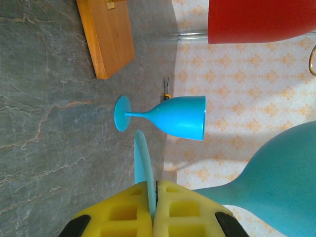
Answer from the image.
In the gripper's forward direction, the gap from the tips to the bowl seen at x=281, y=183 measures 14 millimetres.
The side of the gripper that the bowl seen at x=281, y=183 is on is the right.
